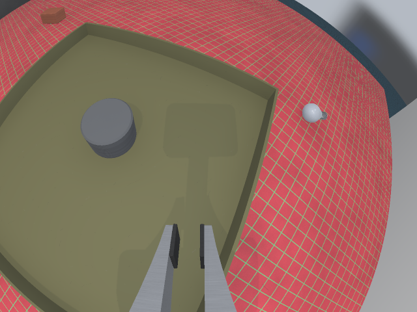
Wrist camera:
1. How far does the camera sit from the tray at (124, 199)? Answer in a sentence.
The z-distance from the camera to the tray at (124, 199) is 5.7 inches.
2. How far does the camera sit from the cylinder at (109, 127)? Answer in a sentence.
The z-distance from the camera to the cylinder at (109, 127) is 5.3 inches.
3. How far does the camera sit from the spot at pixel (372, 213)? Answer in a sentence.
The z-distance from the camera to the spot at pixel (372, 213) is 8.1 inches.
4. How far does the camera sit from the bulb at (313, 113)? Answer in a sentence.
The z-distance from the camera to the bulb at (313, 113) is 8.4 inches.
